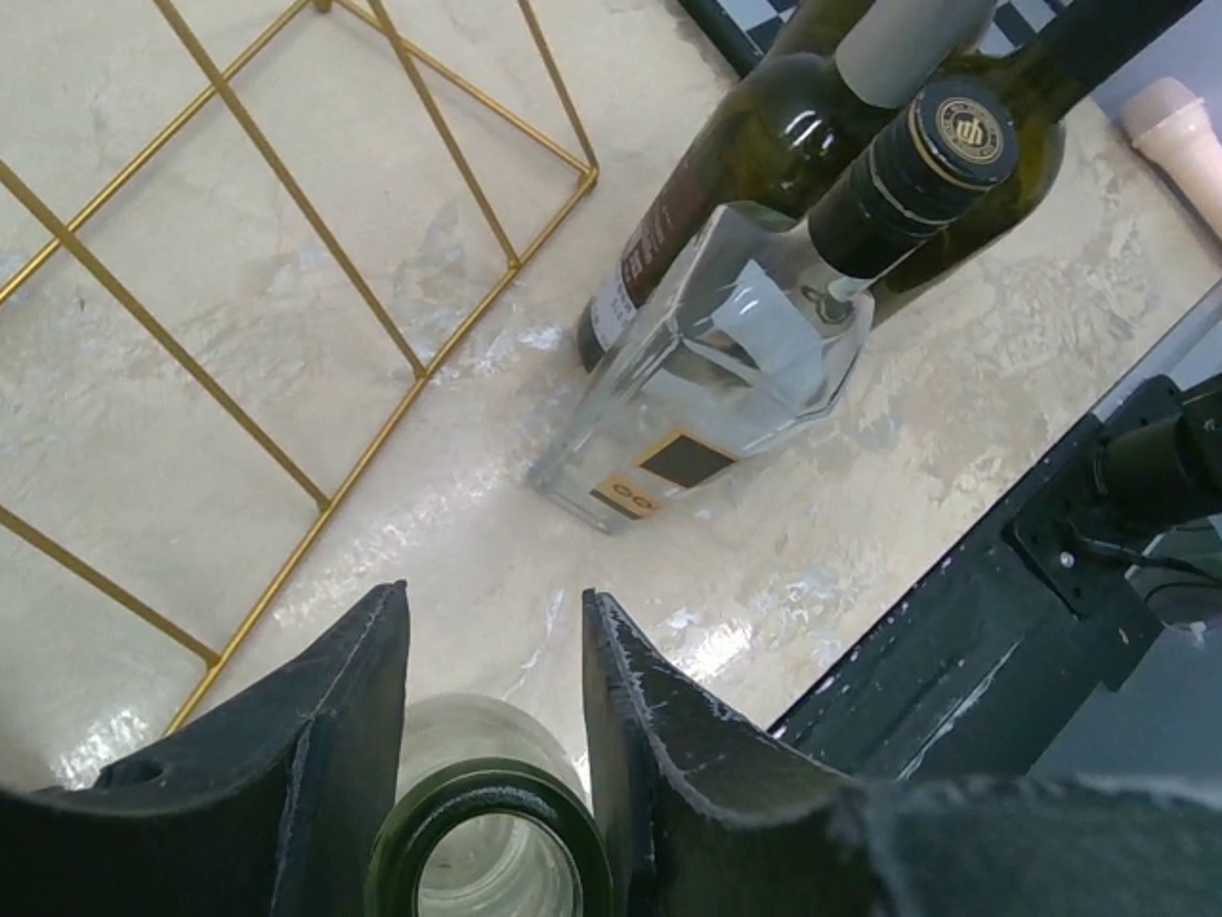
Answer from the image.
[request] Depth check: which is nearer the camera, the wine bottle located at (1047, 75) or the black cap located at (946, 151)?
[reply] The black cap.
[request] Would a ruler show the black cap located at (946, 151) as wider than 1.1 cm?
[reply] Yes.
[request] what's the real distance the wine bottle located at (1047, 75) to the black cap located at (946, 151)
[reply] 13.9 cm.
